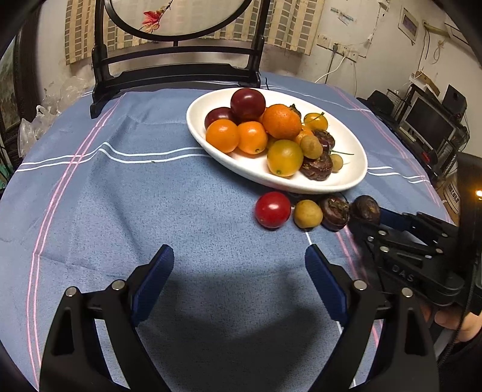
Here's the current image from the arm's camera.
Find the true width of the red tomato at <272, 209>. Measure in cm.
It measures about 3.3 cm.
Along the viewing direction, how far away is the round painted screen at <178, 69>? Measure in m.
The depth is 0.305 m.
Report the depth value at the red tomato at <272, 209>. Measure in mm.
Approximately 149 mm.
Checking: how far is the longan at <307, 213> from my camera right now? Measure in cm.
I'd say 15.4 cm.
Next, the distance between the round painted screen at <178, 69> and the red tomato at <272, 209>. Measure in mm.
My estimate is 354 mm.
